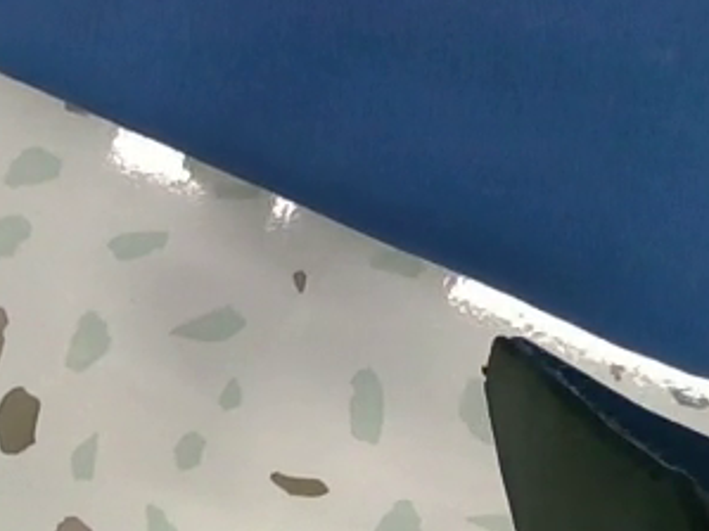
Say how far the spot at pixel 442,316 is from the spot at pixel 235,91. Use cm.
I'd say 6.8 centimeters.
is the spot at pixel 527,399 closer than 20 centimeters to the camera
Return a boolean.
True
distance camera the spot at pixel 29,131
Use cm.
20.7 centimeters, roughly.
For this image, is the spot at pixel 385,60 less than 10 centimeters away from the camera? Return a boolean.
False
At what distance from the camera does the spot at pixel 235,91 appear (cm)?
Depth: 19.5 centimeters.
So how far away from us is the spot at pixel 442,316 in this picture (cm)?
21.1 centimeters.
